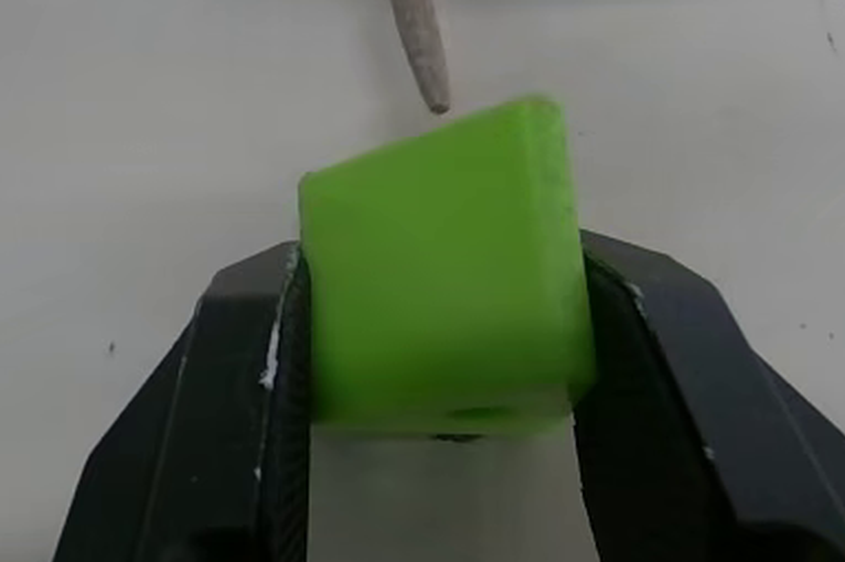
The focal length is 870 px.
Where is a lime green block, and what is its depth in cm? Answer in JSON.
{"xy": [440, 239], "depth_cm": 8.2}
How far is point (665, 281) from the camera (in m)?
0.077
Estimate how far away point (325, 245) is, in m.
0.088
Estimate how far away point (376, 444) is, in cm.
9.3
